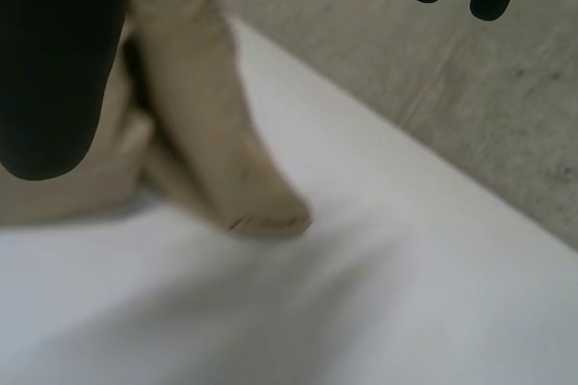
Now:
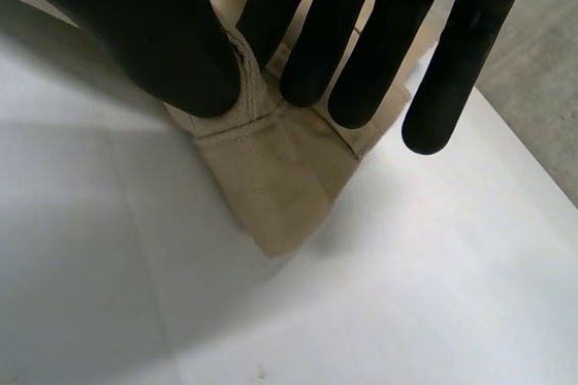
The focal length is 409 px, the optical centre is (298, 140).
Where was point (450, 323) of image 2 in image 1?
out of view
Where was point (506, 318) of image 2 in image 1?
out of view
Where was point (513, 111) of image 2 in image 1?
[441, 144]
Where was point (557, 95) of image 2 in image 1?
[472, 120]
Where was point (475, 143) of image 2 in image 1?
[417, 206]
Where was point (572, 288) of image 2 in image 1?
[545, 326]
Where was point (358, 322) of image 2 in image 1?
out of view
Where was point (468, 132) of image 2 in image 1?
[407, 196]
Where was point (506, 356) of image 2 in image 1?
out of view
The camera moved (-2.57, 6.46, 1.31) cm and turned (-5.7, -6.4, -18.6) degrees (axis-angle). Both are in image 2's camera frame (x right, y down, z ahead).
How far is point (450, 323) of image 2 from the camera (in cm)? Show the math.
Same point in image 1: out of view, so can't triangulate
Depth ~ 18.2 cm
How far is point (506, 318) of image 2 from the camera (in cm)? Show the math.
Same point in image 1: out of view, so can't triangulate
Depth ~ 21.2 cm
